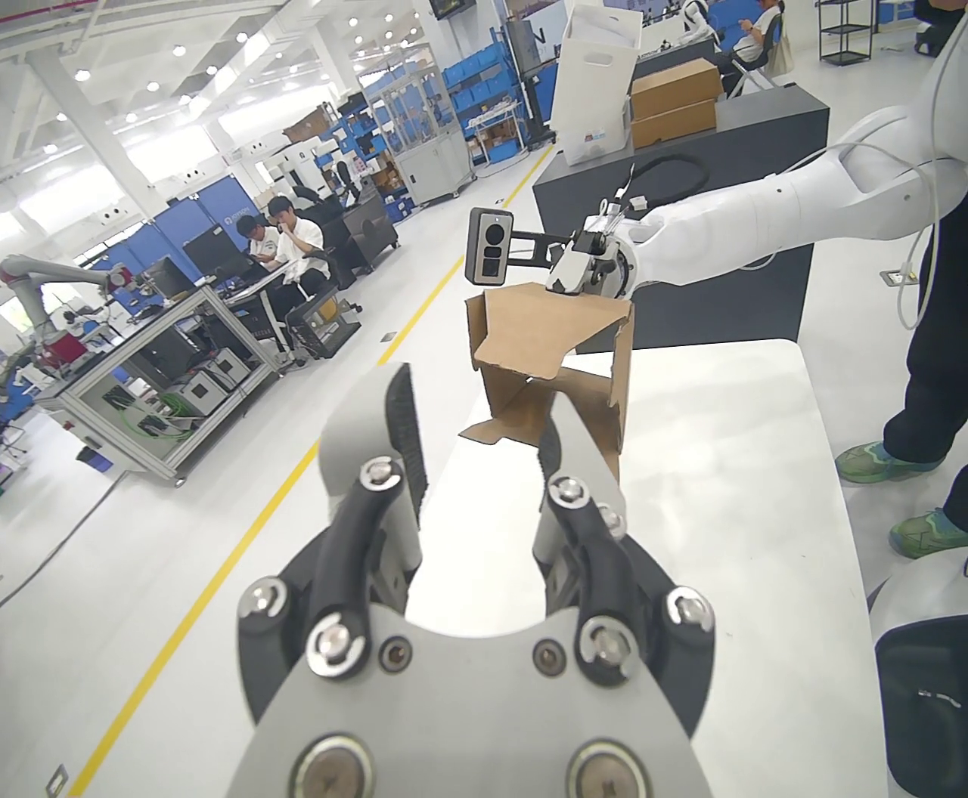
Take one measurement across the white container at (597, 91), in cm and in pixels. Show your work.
Real span: about 19.8 cm
Opposite edges: (556, 80), (629, 89)
Apparent span = sqrt((629 - 556)^2 + (89 - 80)^2) = 74 px
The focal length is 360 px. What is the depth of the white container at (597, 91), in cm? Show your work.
Distance = focal length * real span / apparent span = 360 * 19.8 / 74 = 96.3 cm
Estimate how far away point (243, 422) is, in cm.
279.3
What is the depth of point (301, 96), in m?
6.244
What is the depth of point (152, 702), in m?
1.346
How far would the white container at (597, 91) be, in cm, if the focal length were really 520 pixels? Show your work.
Distance = focal length * real span / apparent span = 520 * 19.8 / 74 = 139.1 cm
